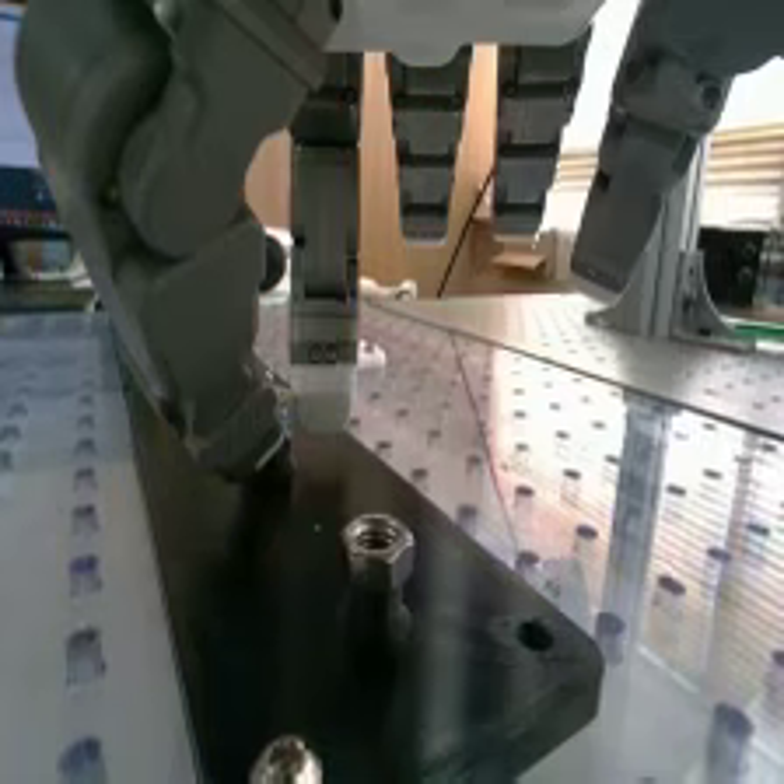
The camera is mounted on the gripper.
- Grasp planning: width of the larger nut at (390, 558)? No need to be exact.
- about 1 centimeter
